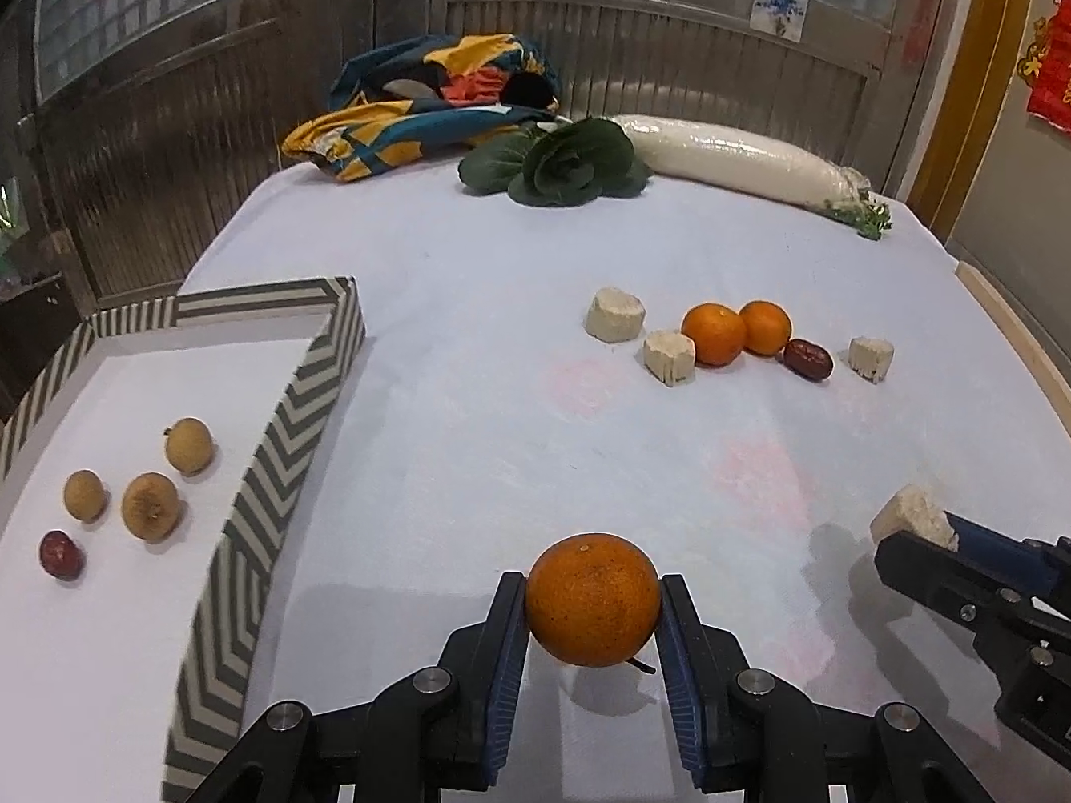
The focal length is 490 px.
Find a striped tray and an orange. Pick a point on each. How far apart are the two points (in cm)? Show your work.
Striped tray: at (211, 678), depth ~ 10.1 cm
Orange: at (589, 588), depth ~ 10.2 cm
Gap in the image plane ~ 11.4 cm
Depth gap = 10.2 - 10.1 = 0.1 cm
Total distance = sqrt(gap in the image plane**2 + depth gap**2) = sqrt(11.4**2 + 0.1**2) = 11.4 cm
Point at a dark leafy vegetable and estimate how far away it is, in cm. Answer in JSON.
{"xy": [571, 165], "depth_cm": 37.5}
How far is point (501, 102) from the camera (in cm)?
45.1
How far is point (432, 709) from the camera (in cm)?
7.2
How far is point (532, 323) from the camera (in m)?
0.254
